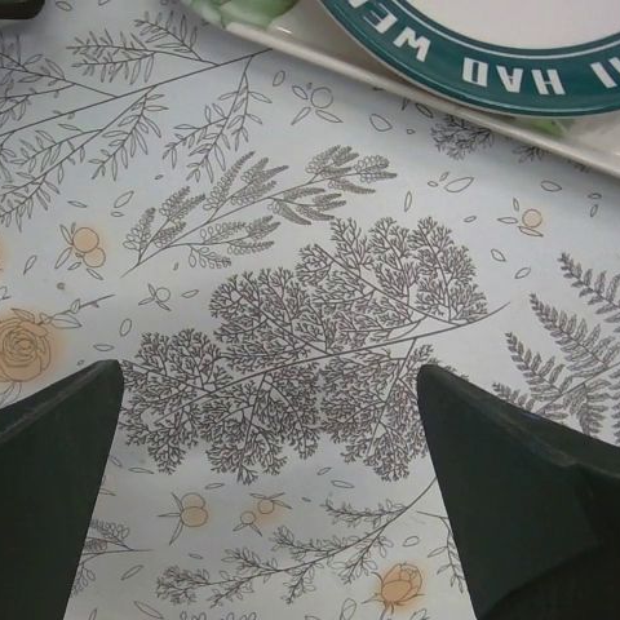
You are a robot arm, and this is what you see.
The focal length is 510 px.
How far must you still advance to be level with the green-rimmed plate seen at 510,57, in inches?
roughly 3.8 in

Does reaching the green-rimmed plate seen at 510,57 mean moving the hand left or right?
right

